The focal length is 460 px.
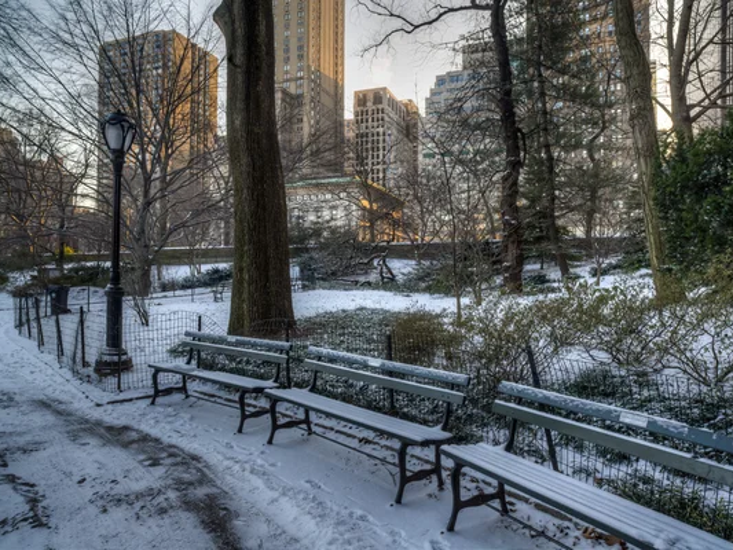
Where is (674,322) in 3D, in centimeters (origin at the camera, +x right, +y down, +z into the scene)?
(338, 52, 494)

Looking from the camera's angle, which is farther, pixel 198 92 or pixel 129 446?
pixel 198 92

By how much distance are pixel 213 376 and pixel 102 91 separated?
12.1 metres

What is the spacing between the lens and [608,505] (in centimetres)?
245

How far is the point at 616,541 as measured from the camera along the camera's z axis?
2.86 metres

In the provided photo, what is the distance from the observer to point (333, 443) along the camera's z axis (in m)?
4.69

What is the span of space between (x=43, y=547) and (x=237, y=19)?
29.0ft

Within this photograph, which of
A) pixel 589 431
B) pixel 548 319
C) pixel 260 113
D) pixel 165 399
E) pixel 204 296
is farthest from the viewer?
pixel 204 296

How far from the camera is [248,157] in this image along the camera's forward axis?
28.6 ft

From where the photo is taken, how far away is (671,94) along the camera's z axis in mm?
11436

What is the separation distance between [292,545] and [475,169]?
921cm

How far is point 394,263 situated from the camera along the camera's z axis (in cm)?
2949

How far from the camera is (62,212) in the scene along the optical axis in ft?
49.7

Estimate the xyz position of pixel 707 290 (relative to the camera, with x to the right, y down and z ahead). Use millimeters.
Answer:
(3929, 182, 5169)

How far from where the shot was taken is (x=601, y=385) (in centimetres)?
512

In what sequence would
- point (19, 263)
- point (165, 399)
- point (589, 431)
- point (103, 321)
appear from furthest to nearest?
point (19, 263) → point (103, 321) → point (165, 399) → point (589, 431)

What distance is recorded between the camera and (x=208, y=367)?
300 inches

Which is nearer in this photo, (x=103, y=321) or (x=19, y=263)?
(x=103, y=321)

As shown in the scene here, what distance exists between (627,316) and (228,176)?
12.0 m

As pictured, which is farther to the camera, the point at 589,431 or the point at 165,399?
the point at 165,399

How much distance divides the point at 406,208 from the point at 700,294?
16165mm

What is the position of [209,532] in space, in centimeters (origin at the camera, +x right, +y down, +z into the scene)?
(-105, 172, 310)

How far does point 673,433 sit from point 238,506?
115 inches
